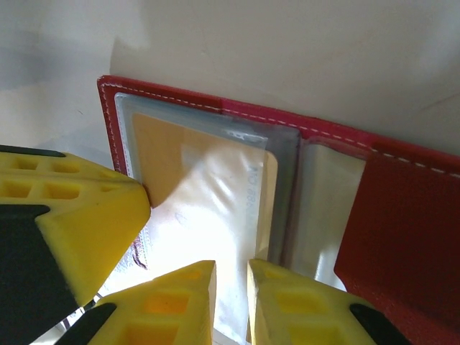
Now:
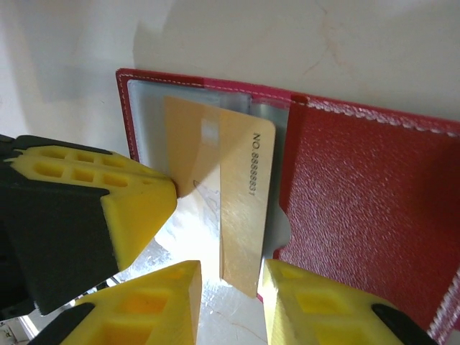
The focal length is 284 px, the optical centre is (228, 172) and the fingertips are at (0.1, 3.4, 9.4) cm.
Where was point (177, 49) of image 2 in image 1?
[196, 54]
